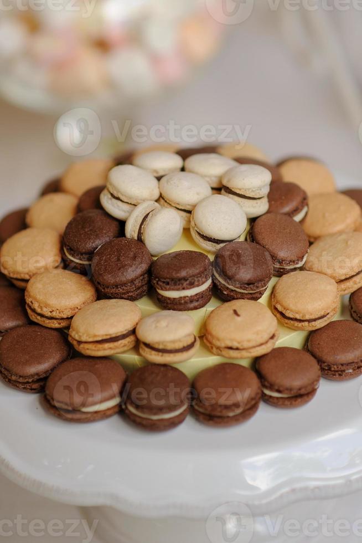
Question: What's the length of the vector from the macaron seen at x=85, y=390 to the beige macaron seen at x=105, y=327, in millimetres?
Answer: My estimate is 38 mm.

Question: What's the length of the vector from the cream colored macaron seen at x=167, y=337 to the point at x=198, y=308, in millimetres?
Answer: My estimate is 43 mm.

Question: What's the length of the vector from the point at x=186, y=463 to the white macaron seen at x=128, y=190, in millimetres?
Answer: My estimate is 177 mm.

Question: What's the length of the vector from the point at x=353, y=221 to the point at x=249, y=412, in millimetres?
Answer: My estimate is 176 mm.

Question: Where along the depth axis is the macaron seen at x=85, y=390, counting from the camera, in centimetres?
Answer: 52.2 cm from the camera.

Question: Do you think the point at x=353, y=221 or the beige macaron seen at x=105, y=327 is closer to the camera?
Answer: The beige macaron seen at x=105, y=327, I think.

